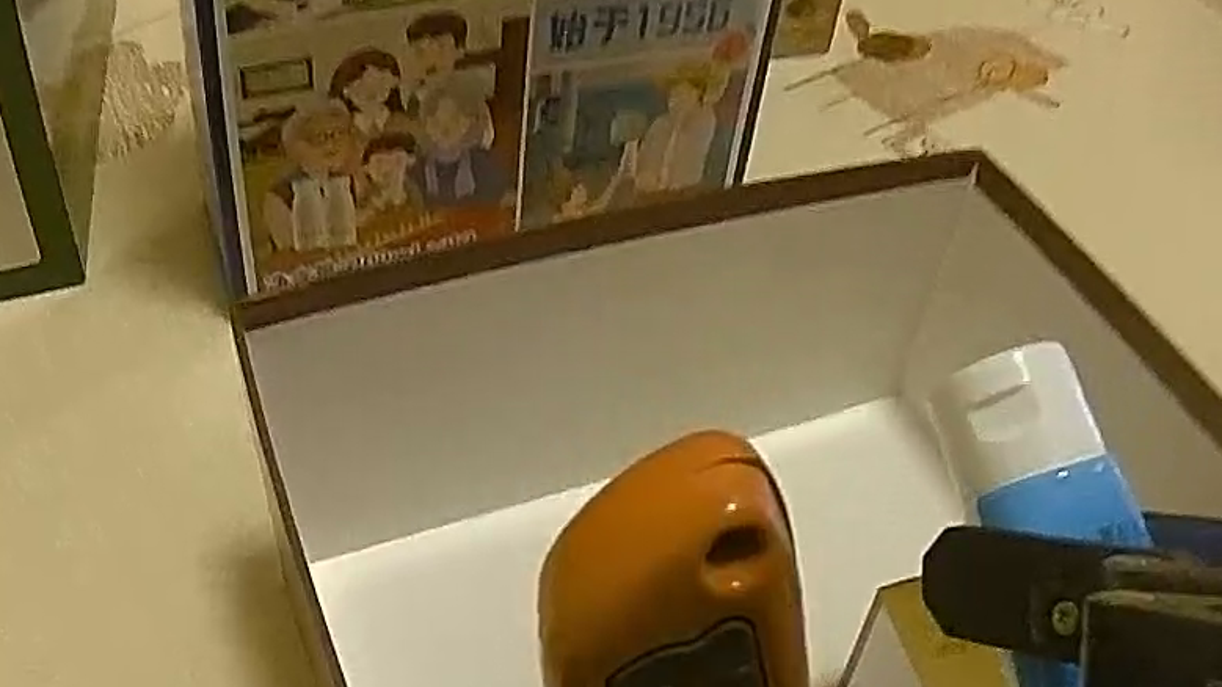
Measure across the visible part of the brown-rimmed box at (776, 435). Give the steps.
Real size ≈ 15.9 cm
Endpoints: (725, 194), (830, 685)
Size in pixels = √((830 − 725)² + (685 − 194)²) = 502 px
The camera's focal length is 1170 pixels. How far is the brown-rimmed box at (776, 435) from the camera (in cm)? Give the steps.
Distance = focal length × real size ÷ size in pixels = 1170 × 15.9 ÷ 502 = 37.1 cm
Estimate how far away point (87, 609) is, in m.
0.350
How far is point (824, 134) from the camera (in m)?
0.584
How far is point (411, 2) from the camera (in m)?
0.371
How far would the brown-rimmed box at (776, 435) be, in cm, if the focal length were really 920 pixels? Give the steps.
Distance = focal length × real size ÷ size in pixels = 920 × 15.9 ÷ 502 = 29.1 cm
